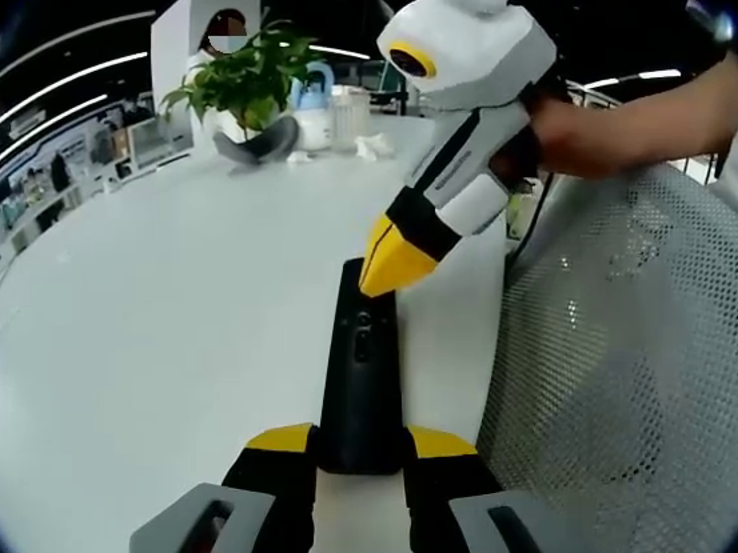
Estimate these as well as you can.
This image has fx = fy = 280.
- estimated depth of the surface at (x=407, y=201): 6in
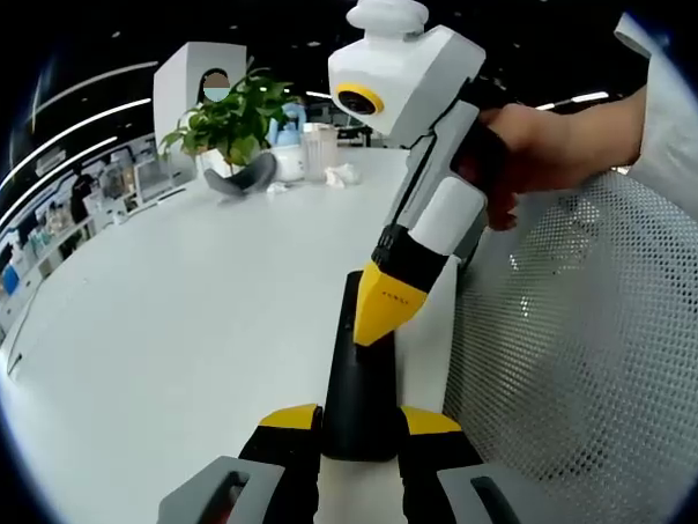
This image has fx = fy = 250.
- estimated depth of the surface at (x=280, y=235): 12in
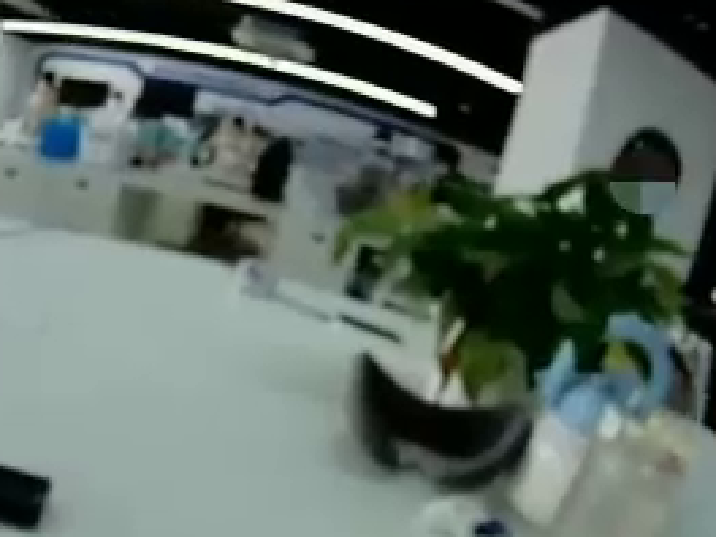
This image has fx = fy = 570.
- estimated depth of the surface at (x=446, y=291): 22in
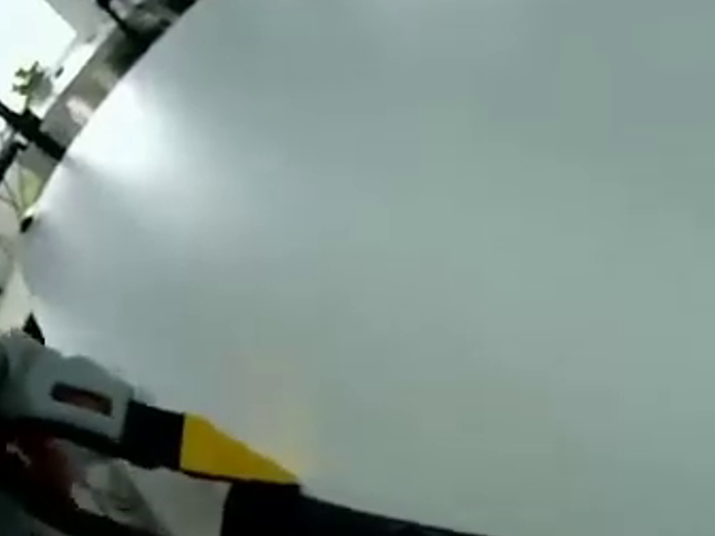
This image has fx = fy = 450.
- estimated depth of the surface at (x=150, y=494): 8in
